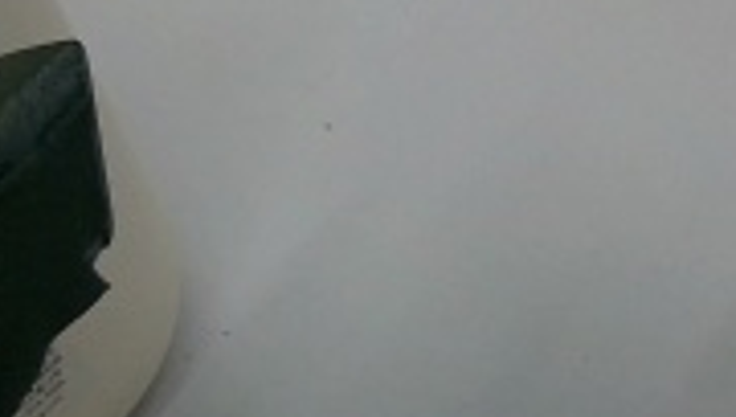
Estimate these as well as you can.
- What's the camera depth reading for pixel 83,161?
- approx. 8.9 centimetres
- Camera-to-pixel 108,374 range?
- approx. 14.5 centimetres
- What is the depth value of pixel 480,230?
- approx. 16.8 centimetres
